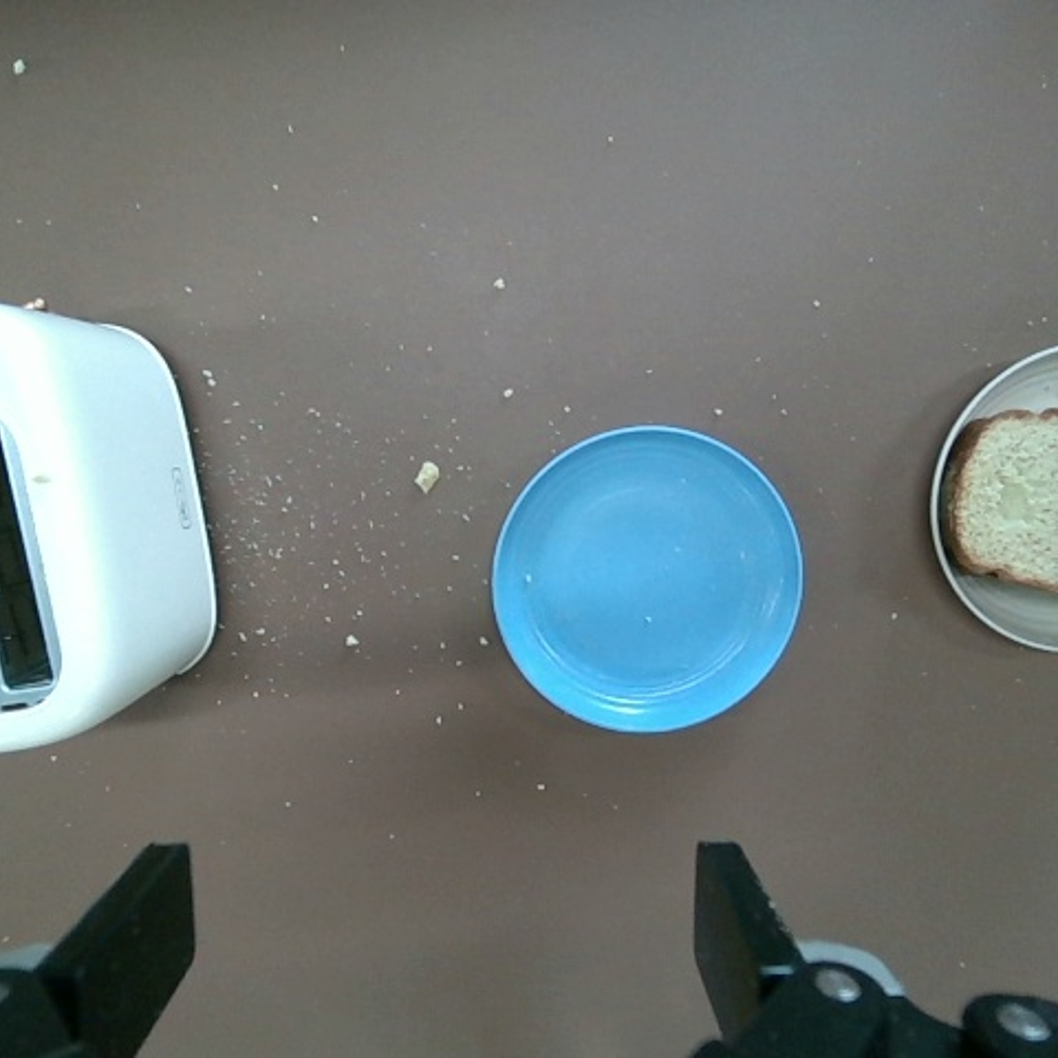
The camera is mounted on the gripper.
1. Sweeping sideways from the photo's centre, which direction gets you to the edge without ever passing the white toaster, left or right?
right
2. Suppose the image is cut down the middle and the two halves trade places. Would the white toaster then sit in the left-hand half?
no
